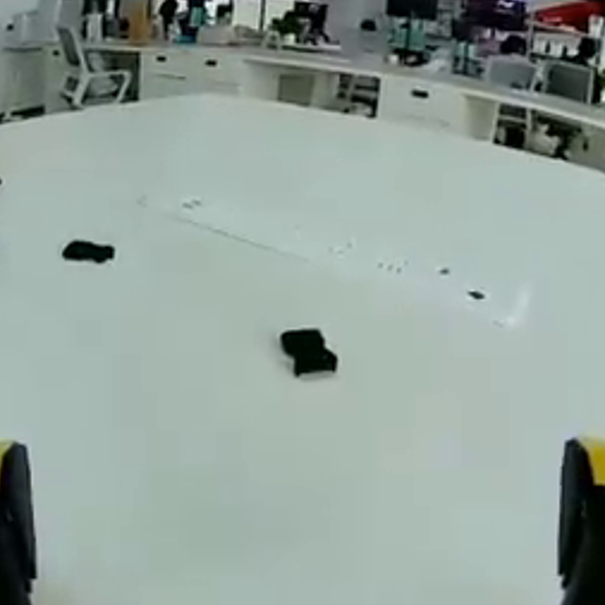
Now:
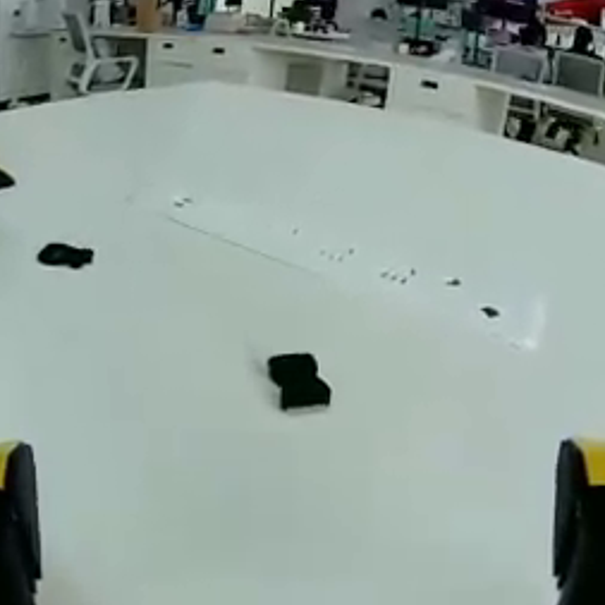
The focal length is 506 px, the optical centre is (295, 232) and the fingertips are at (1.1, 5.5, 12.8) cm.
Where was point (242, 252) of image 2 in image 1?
[250, 247]
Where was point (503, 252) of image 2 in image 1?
[493, 247]
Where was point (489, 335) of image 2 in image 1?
[475, 315]
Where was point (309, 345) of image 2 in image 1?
[316, 323]
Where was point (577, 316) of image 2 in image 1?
[560, 301]
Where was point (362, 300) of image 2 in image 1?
[363, 285]
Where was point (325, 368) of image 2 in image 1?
[331, 341]
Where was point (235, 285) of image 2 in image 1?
[245, 276]
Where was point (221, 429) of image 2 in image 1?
[224, 419]
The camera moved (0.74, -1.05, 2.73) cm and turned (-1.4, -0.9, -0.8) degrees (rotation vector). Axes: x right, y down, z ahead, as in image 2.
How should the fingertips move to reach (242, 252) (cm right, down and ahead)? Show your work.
In image 1: (250, 247)
Lens distortion: small
Without the rotation = (250, 247) rotated by (1.4, 0.9, 0.8) degrees = (258, 234)
Parallax in y = 234 - 252 = -18 px
Pixels from centre = 234 - 232 = 2 px
Depth = (focal length * move down - pixels from centre * move ahead) / parallax = (506 * (-1.05) - 2 * 2.73) / (-18) = (-531.3 - 5.46) / (-18) = -536.76 / (-18) = 29.8 cm
Right of the camera = (x - centre x) * depth / focal length = (242 - 295) * 29.8 / 506 = -3.1 cm
Down from the camera = (y - centre y) * depth / focal length = (252 - 232) * 29.8 / 506 = 1.2 cm
Offset = (right, down, depth) - fingertips = (-3.1, 1.2, 29.8) - (1.1, 5.5, 12.8) = (-4.2, -4.3, 17.0) cm
Would closing now pinch that exact spot? no
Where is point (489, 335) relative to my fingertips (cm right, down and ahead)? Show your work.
In image 1: (475, 315)
Lens distortion: large, but it mostly cancels out here
Without the rotation = (475, 315) rotated by (1.4, 0.9, 0.8) degrees = (482, 305)
Parallax in y = 305 - 335 = -30 px
Pixels from centre = 305 - 232 = 73 px
Depth = (focal length * move down - pixels from centre * move ahead) / parallax = (506 * (-1.05) - 73 * 2.73) / (-30) = (-531.3 - 199.29) / (-30) = -730.59 / (-30) = 24.4 cm
Right of the camera ~ 9.9 cm
Down from the camera ~ 5.3 cm
Offset = (right, down, depth) - fingertips = (9.9, 5.3, 24.4) - (1.1, 5.5, 12.8) = (8.8, -0.2, 11.6) cm
Would closing now pinch that exact spot? no
